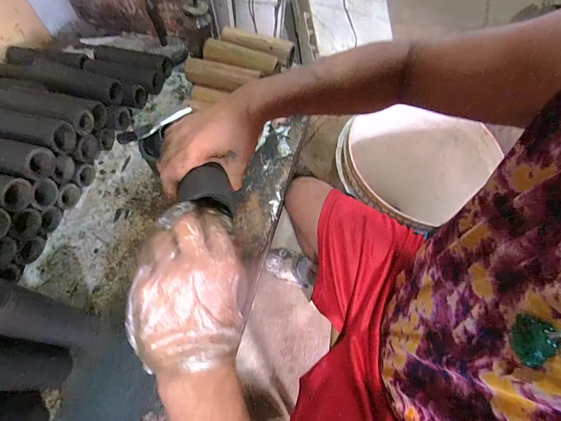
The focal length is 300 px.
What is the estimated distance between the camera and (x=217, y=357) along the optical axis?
22.7cm

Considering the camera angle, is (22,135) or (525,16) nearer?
(22,135)

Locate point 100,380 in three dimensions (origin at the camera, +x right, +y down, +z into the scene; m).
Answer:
(-0.264, 0.250, 0.434)

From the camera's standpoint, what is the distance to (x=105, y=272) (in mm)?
513

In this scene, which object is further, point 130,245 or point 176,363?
point 130,245

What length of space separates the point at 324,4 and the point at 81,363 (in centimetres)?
122.5

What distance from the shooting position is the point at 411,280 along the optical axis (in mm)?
415

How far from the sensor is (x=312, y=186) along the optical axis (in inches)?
24.75

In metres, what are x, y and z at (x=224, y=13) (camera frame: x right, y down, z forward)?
(-0.140, -0.494, 0.742)

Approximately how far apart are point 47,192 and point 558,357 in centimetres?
68.6

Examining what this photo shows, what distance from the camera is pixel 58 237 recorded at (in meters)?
0.548

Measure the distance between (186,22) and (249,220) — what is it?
1.849 feet

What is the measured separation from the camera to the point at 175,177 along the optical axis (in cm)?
30.9

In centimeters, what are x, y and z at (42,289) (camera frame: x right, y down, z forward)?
(-40.2, 13.3, 49.9)

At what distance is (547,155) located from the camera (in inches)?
8.74

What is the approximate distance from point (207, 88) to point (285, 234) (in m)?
0.609

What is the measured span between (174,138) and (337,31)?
3.052ft

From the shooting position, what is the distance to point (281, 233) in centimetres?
111.3

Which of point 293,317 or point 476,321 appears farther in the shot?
point 293,317

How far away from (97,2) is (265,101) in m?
0.799

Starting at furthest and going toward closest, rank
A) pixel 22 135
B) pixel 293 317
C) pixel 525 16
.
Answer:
pixel 525 16 → pixel 293 317 → pixel 22 135

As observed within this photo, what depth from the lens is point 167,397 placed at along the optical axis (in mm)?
213

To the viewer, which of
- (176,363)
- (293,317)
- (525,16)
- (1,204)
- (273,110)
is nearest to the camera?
(176,363)
